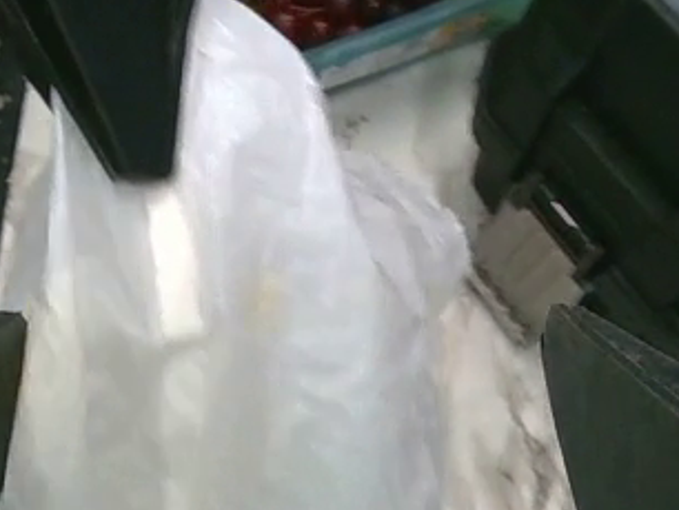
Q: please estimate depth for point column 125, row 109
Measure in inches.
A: around 5.5 inches
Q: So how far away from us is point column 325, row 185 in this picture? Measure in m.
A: around 0.163 metres
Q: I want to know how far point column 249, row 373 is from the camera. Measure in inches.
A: around 6.0 inches
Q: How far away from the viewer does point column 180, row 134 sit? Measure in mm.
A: around 153 millimetres
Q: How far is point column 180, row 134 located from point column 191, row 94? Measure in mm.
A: around 8 millimetres
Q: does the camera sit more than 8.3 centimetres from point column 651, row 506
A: yes
